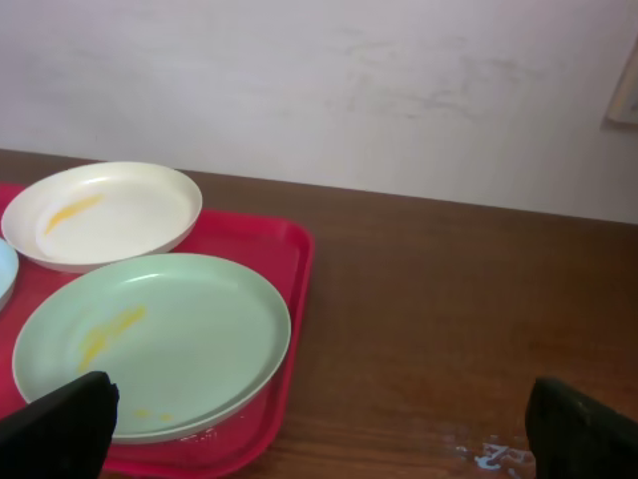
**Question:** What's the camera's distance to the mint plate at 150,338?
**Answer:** approx. 0.330m

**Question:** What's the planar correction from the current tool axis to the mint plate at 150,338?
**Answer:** 0.130m to the left, 0.136m down

